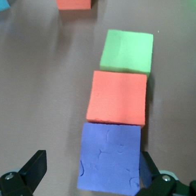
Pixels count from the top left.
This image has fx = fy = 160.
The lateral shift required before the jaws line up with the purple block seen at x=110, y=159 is 1.7 centimeters to the right.
